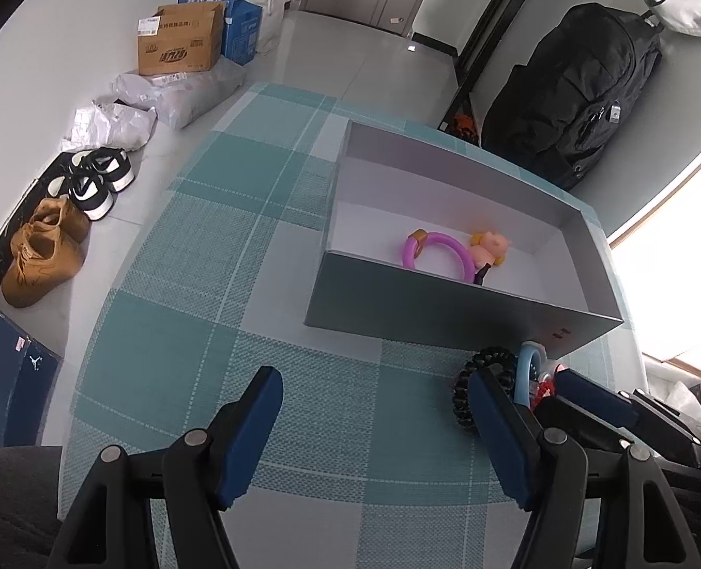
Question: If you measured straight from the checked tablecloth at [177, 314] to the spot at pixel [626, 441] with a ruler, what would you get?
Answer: About 215 mm apart.

